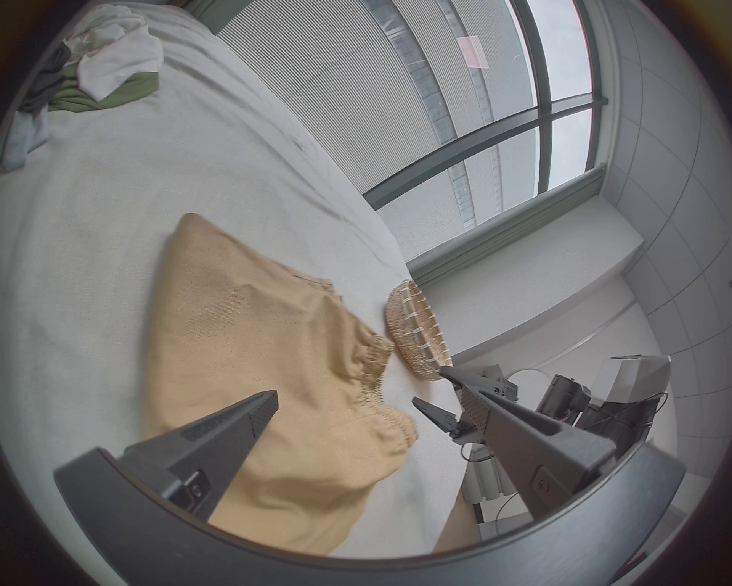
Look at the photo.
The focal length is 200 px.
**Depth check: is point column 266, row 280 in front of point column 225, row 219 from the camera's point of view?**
yes

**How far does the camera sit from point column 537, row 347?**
about 1708 mm

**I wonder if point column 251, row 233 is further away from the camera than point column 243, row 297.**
yes

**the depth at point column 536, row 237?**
about 1567 mm

